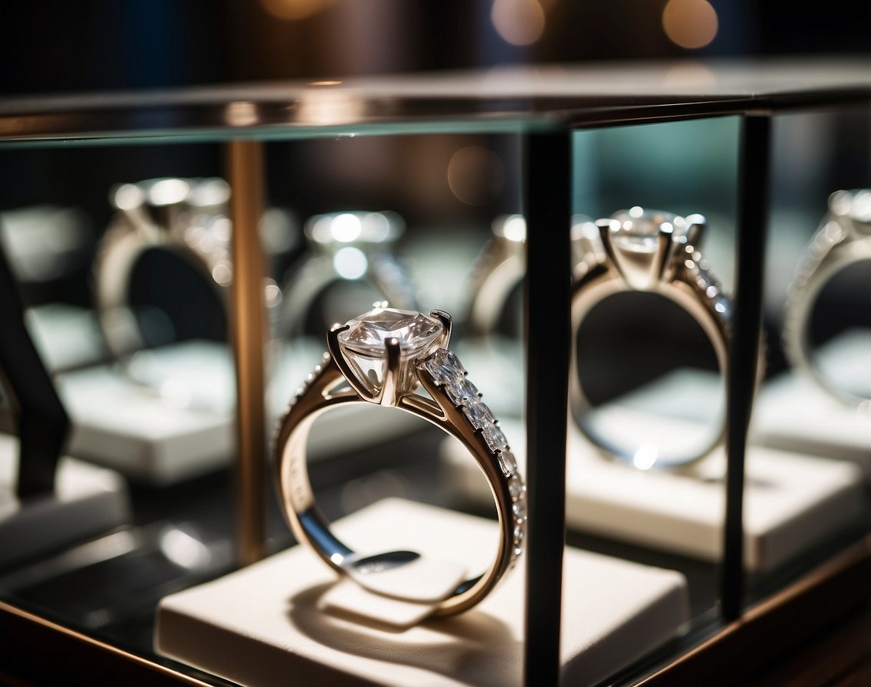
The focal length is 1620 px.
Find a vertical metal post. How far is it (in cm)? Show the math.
Pixel: (545, 396)
Opposite edges: (545, 682), (550, 134)
Span in the image = √((550 − 545)² + (682 − 134)²) = 548 px
True span ≈ 4.3 cm
Depth = focal length × true span / span in the image = 1620 × 4.3 / 548 = 12.7 cm
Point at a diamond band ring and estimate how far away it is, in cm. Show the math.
Pixel: (446, 404)
Opposite edges: (367, 313), (443, 613)
Span in the image = √((443 − 367)² + (613 − 313)²) = 309 px
True span ≈ 2.7 cm
Depth = focal length × true span / span in the image = 1620 × 2.7 / 309 = 14.2 cm
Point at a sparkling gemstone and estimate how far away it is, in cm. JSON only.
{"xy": [376, 340], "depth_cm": 13.7}
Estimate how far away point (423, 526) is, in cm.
16.8
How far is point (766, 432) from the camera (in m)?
0.20
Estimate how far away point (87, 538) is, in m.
0.19
